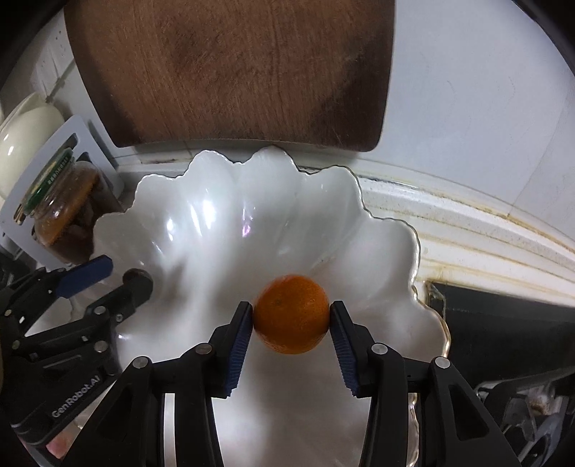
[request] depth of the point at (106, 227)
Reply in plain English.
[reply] The estimated depth of the point at (106, 227) from the camera is 15.5 cm.
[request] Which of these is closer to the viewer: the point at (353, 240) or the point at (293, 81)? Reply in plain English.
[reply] When the point at (353, 240) and the point at (293, 81) are compared by distance to the camera, the closer is the point at (293, 81).
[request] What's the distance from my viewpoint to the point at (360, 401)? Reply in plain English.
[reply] The estimated depth of the point at (360, 401) from the camera is 10.7 cm.
